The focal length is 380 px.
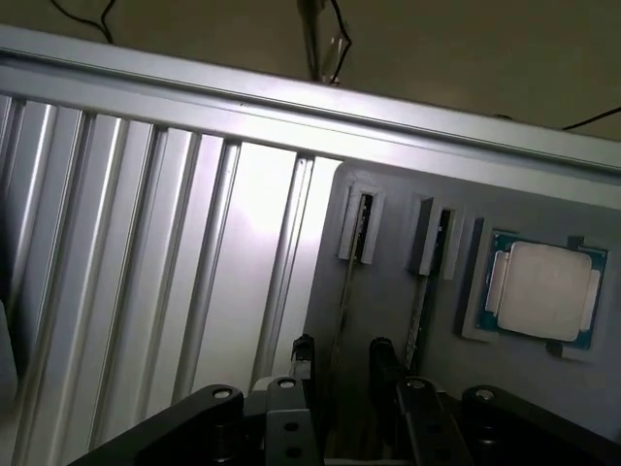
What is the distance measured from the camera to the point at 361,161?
0.195m

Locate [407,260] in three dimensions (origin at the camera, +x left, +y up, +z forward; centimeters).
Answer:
(-4.8, -1.1, 18.8)

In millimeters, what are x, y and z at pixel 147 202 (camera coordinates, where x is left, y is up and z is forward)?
(87, 19, 204)

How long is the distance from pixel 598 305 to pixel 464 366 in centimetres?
6.7

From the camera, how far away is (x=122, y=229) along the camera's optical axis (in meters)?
0.203

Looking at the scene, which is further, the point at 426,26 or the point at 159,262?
the point at 426,26

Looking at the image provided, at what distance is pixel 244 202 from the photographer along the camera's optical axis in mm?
202

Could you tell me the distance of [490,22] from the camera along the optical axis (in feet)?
3.400

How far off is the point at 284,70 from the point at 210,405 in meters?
1.091

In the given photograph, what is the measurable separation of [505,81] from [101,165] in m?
1.122

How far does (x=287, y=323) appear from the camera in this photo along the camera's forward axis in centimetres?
19.9

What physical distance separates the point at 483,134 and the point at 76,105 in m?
0.216

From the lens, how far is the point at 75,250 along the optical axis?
203 millimetres

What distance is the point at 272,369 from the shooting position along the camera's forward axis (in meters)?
0.199

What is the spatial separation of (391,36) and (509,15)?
0.331m

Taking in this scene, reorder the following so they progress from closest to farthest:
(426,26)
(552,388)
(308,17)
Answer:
(552,388)
(308,17)
(426,26)

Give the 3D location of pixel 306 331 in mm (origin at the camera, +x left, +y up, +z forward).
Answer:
(2, -47, 191)

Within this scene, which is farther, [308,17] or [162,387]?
[308,17]

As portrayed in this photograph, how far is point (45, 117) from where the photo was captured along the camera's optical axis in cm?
20.4

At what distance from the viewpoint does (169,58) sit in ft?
0.656

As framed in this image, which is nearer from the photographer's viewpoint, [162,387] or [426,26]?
[162,387]

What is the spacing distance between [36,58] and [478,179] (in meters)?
0.243

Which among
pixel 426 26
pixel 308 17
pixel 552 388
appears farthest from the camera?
pixel 426 26
